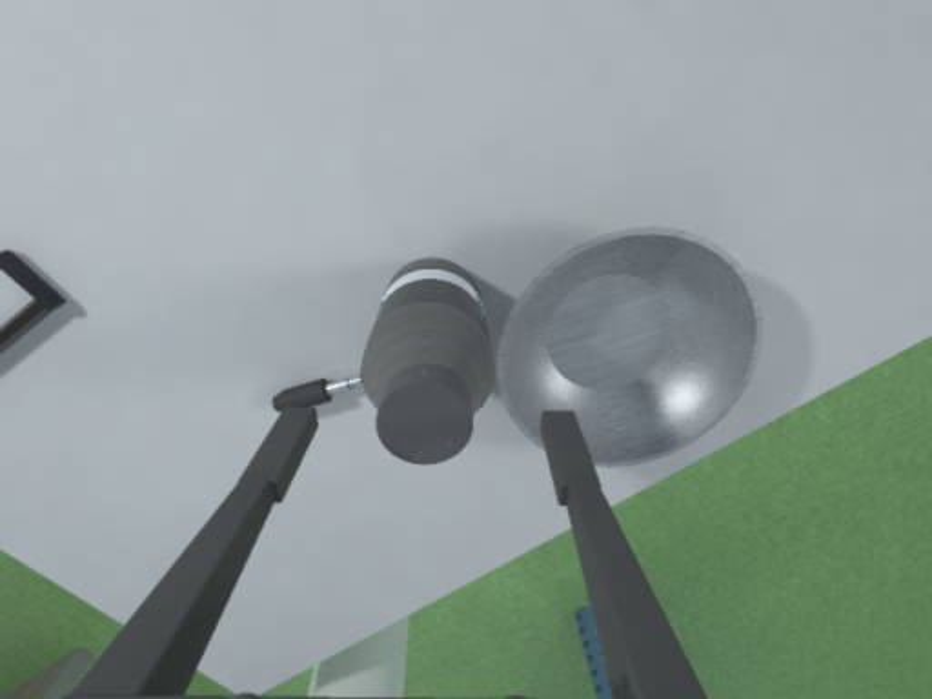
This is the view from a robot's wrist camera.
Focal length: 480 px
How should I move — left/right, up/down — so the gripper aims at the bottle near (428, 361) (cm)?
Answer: 0.1 cm left and 1.1 cm up
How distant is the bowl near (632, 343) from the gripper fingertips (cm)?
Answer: about 14.9 cm
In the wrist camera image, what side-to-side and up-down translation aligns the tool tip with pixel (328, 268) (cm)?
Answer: 5.6 cm left and 1.6 cm up
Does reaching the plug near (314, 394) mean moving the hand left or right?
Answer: left
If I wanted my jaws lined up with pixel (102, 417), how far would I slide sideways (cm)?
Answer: 18.9 cm left
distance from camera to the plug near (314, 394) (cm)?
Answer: about 25.0 cm
